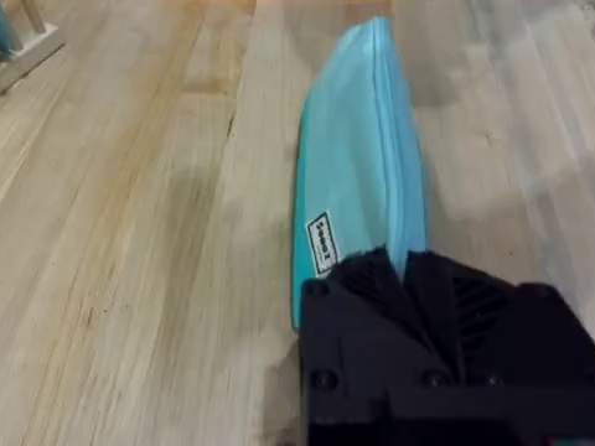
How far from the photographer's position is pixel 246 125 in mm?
356

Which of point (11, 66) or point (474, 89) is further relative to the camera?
point (474, 89)

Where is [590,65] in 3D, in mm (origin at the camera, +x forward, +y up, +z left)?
(443, 154, -285)

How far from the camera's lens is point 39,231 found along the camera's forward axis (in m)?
0.287

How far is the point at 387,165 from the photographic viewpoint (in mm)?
207

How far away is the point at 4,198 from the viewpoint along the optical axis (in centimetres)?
29.8

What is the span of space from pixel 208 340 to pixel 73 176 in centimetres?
15.5

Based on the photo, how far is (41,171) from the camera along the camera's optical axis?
31.3cm

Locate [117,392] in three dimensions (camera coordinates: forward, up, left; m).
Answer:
(0.238, -0.090, 0.096)

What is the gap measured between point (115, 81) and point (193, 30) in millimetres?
94

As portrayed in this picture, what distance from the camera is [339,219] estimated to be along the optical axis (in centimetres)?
22.0

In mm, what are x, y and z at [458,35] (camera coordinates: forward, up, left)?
(451, 186, -159)

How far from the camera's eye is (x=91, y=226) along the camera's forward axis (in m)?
0.292

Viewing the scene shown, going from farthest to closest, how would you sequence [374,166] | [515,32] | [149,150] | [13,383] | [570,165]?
[515,32]
[570,165]
[149,150]
[13,383]
[374,166]

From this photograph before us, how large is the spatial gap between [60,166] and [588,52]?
19.50 inches

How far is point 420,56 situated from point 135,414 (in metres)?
0.377

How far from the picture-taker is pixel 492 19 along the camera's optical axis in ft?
1.550

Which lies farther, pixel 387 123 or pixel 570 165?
pixel 570 165

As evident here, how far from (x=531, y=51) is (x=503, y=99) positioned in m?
0.089

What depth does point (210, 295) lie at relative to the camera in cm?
27.3

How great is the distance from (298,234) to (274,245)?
0.184 ft

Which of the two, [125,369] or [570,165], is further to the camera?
[570,165]

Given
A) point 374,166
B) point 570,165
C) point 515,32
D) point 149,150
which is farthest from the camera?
point 515,32
